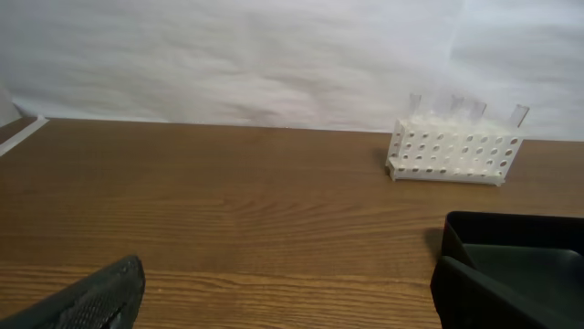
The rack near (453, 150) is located 42.8 cm from the end effector's fingertips.
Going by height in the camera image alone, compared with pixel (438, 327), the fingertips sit higher.
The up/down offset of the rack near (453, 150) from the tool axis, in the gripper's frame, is 10.0 cm down.
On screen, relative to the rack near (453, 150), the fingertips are lower.
